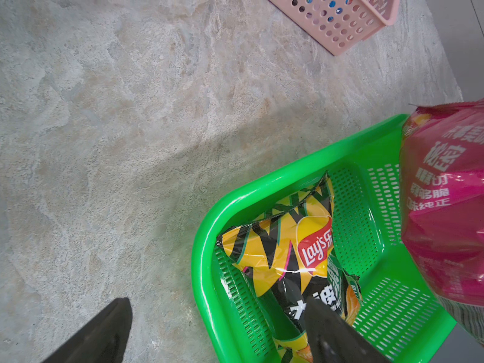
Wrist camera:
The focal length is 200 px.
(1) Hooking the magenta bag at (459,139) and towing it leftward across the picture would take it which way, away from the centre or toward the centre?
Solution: toward the centre
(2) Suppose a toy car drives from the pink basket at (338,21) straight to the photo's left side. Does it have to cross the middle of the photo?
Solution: yes
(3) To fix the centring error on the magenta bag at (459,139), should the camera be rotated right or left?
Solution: right
